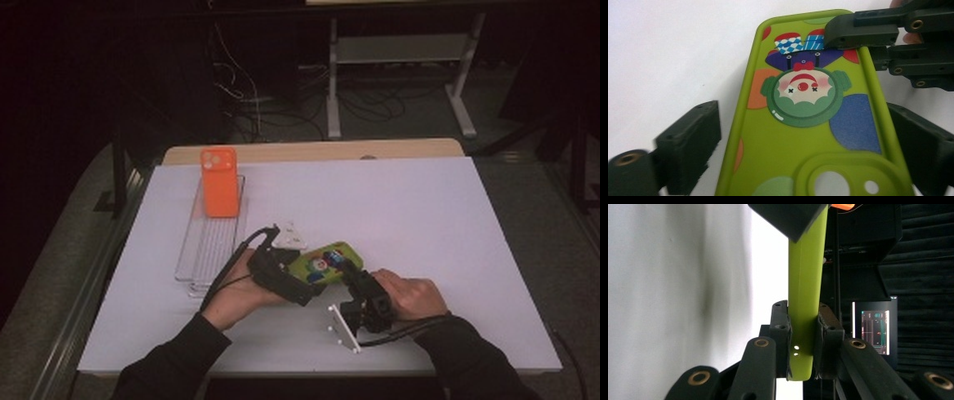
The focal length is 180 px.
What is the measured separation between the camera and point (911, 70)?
117 millimetres

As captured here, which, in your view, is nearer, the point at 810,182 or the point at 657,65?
the point at 810,182

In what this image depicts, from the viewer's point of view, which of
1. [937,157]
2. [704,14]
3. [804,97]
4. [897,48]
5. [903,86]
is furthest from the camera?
[704,14]

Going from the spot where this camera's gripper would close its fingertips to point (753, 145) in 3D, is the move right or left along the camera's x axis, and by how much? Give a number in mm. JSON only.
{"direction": "left", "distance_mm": 22}

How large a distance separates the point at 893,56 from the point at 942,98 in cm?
12.2

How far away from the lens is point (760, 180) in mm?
71

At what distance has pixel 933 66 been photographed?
11.2 centimetres

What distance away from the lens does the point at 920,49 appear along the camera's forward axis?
0.12 meters

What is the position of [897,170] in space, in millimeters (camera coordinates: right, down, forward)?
(40, 25, 61)

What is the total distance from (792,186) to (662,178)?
0.05 meters

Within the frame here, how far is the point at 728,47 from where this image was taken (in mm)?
211

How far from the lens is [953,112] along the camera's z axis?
0.18 meters

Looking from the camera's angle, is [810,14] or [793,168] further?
[810,14]

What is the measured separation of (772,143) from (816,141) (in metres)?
0.02

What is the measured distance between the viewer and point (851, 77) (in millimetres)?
88

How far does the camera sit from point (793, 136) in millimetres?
78

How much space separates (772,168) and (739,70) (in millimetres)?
145

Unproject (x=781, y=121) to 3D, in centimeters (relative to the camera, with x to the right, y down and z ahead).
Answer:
(0.0, 1.1, 8.4)

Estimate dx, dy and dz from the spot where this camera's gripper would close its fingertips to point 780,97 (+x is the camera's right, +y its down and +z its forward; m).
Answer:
(-0.010, -0.008, -0.023)

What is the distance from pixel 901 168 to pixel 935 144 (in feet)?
0.05

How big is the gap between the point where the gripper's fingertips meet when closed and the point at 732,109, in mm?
85

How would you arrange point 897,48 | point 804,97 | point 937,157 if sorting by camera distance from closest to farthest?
point 937,157, point 804,97, point 897,48

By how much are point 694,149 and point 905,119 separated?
0.292ft

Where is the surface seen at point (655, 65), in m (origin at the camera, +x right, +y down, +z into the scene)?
(-0.140, -0.036, 0.197)

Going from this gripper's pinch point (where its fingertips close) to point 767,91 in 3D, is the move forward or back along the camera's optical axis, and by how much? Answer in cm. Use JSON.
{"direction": "back", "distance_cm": 1.9}

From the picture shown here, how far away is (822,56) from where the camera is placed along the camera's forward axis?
112 millimetres
